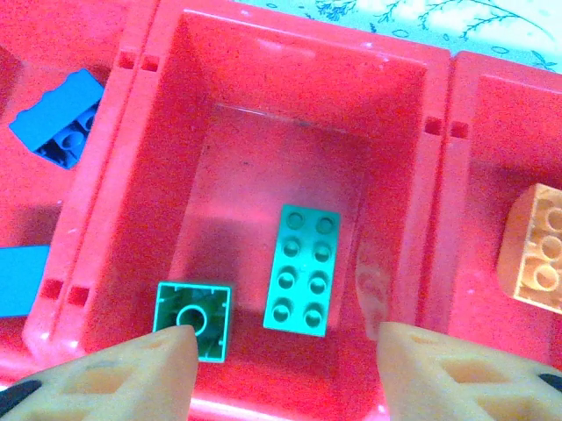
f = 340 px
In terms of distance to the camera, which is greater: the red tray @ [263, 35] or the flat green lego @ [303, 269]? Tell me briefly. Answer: The more distant is the flat green lego.
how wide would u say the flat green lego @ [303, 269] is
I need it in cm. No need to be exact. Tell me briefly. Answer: Approximately 3 cm.
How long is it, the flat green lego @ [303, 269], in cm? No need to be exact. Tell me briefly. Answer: around 6 cm
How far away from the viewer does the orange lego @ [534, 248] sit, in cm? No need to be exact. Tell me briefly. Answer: Roughly 18 cm.
